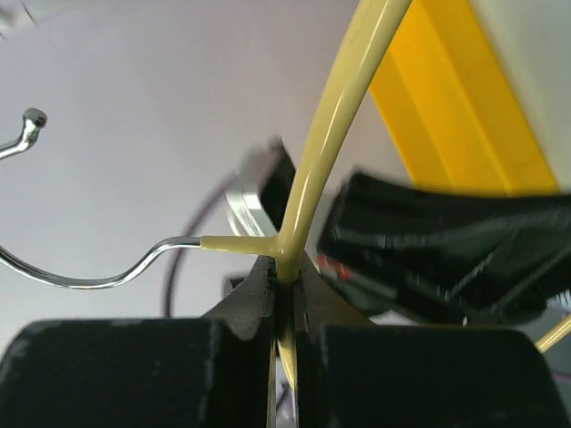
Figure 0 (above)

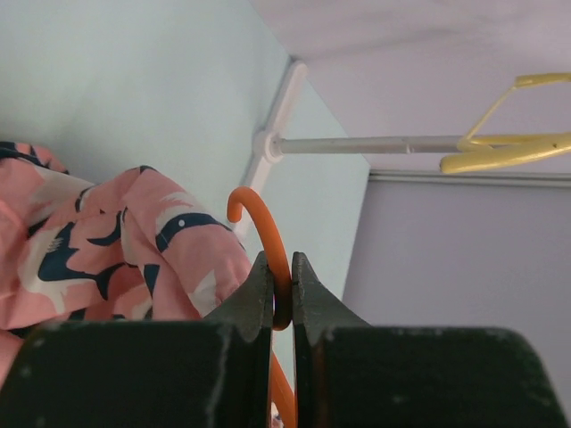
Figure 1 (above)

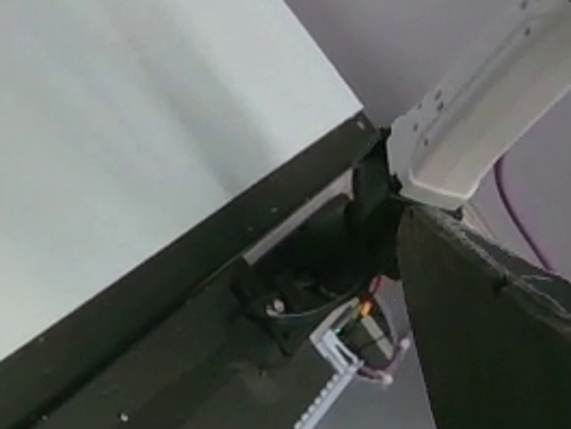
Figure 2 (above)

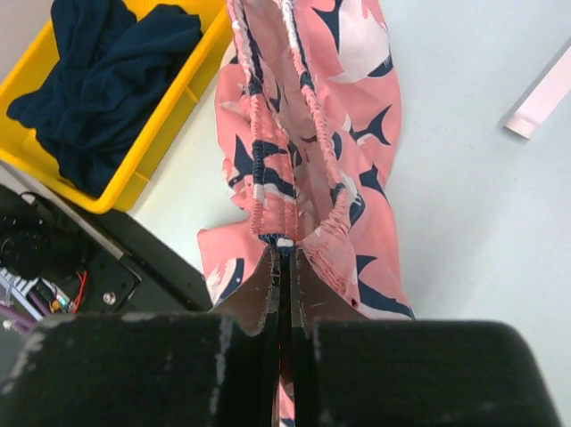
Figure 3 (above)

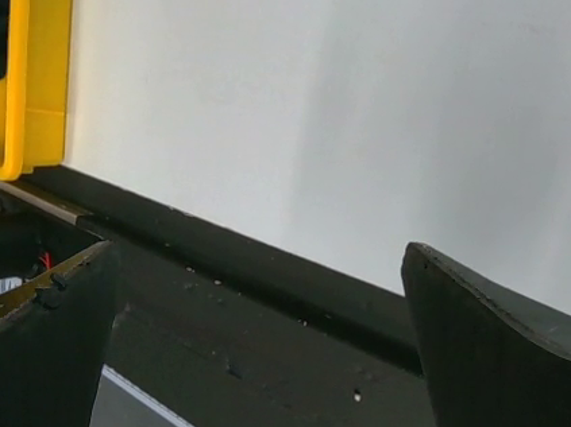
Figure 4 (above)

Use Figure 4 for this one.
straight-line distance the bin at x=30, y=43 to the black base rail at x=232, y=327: 29.7 cm
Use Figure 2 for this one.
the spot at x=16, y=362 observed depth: 50.6 cm
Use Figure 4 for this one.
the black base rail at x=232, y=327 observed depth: 39.1 cm
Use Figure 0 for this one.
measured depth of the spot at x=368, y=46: 7.7 cm
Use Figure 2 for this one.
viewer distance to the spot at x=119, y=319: 57.8 cm
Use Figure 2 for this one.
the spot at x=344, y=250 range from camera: 68.5 cm
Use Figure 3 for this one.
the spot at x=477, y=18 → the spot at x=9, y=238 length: 58.0 cm
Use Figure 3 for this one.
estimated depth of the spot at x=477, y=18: 43.9 cm
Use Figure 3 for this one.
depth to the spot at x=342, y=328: 3.4 cm
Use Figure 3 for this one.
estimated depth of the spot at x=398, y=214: 38.8 cm
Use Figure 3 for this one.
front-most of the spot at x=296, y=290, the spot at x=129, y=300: The spot at x=296, y=290
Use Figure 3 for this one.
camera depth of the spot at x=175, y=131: 45.8 cm
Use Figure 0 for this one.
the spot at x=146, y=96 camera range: 66.9 cm
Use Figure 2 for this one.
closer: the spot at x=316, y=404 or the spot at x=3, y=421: The spot at x=3, y=421
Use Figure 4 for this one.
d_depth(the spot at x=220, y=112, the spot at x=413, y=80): 8.0 cm
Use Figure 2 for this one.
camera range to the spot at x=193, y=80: 75.5 cm
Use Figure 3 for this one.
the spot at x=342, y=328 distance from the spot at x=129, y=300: 43.3 cm
